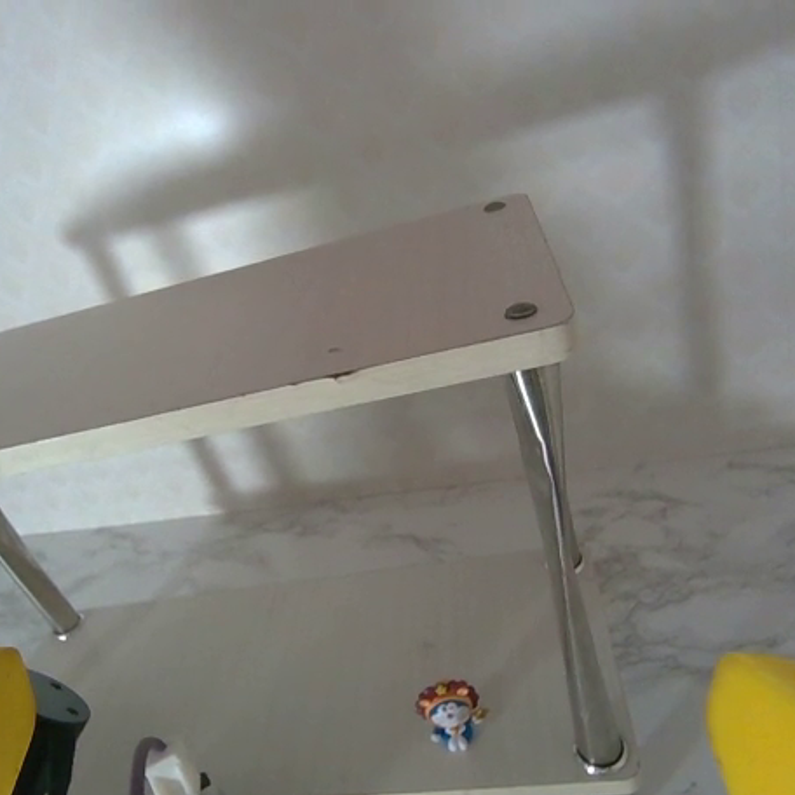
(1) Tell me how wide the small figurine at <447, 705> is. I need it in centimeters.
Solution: About 3.0 centimeters.
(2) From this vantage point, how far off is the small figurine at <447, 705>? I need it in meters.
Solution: Close to 0.416 meters.
